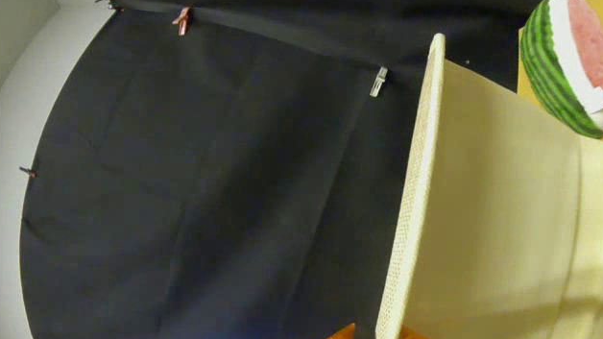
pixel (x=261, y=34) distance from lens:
38.3 inches
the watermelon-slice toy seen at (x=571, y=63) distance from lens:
11.6 inches
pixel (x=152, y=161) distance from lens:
34.8 inches
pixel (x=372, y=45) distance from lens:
36.0 inches
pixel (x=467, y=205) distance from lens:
6.4 inches
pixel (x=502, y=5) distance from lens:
22.4 inches
